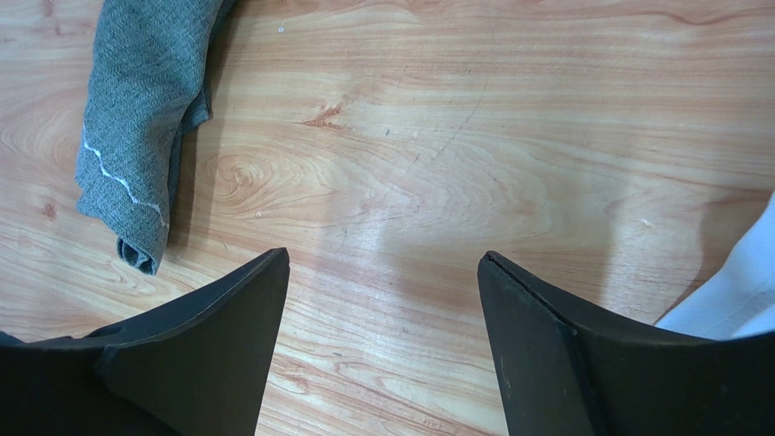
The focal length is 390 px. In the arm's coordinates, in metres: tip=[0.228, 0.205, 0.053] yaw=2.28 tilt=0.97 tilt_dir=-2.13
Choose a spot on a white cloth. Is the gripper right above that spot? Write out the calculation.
White cloth: at (727, 300)
Spot straight below the gripper: (416, 254)
Error right in the picture ≈ 0.113 m
Error up in the picture ≈ -0.013 m
Picture right, in the arm's axes = (cos(yaw), sin(yaw)) = (cos(2.28), sin(2.28)) = (-0.651, 0.759)
Picture up, in the arm's axes = (-sin(yaw), cos(yaw)) = (-0.759, -0.651)
Move = error right × picture right + error up × picture up = 0.113 × (-0.651, 0.759) + (-0.013) × (-0.759, -0.651) = (-0.064, 0.094) m
Goal = tip + move = (0.228, 0.205) + (-0.064, 0.094) = (0.164, 0.299) m
Distance to move = √((-0.064)² + 0.094²) = 0.114 m
Lined up (within 0.02 m)? 0.114 ≥ 0.02, so no
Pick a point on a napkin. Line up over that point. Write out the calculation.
Napkin: at (137, 118)
Spot straight below the gripper: (416, 254)
Error right in the picture ≈ -0.142 m
Error up in the picture ≈ 0.072 m
Picture right, in the arm's axes = (cos(yaw), sin(yaw)) = (cos(2.28), sin(2.28)) = (-0.651, 0.759)
Picture up, in the arm's axes = (-sin(yaw), cos(yaw)) = (-0.759, -0.651)
Move = error right × picture right + error up × picture up = -0.142 × (-0.651, 0.759) + 0.072 × (-0.759, -0.651) = (0.038, -0.155) m
Goal = tip + move = (0.228, 0.205) + (0.038, -0.155) = (0.266, 0.050) m
Distance to move = √(0.038² + (-0.155)²) = 0.160 m
Already lined up (within 0.02 m)? 0.160 ≥ 0.02, so no
